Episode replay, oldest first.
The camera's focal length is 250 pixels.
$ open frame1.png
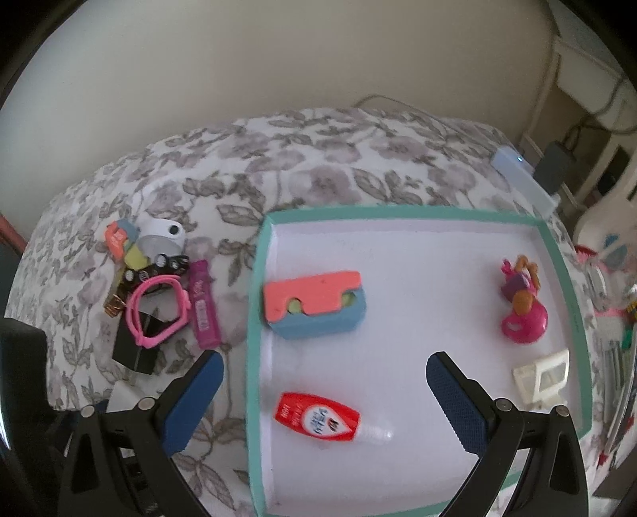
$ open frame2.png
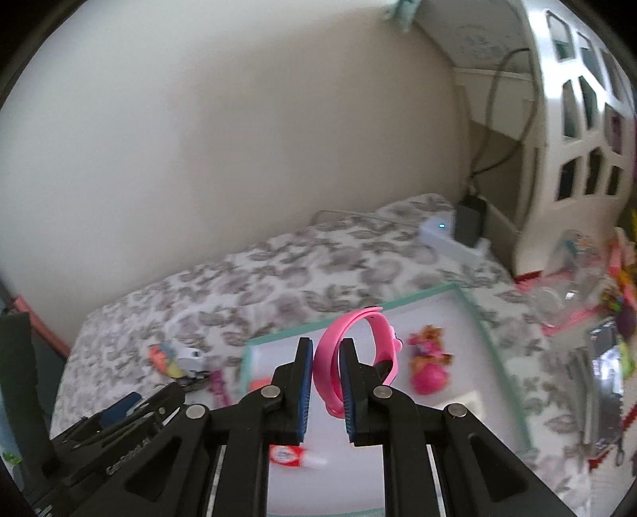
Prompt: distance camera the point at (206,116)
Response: ~14.0 inches

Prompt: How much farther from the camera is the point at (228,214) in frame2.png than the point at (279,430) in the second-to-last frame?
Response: 14.1 inches

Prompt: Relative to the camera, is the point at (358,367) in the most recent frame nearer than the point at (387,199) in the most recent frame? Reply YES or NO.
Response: YES

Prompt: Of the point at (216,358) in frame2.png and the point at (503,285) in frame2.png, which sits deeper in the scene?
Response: the point at (216,358) in frame2.png

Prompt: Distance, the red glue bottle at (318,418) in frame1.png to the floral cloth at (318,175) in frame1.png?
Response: ~9.0 inches

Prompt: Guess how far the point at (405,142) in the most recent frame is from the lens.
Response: ~16.9 inches

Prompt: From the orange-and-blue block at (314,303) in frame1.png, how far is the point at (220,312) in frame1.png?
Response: ~3.3 inches

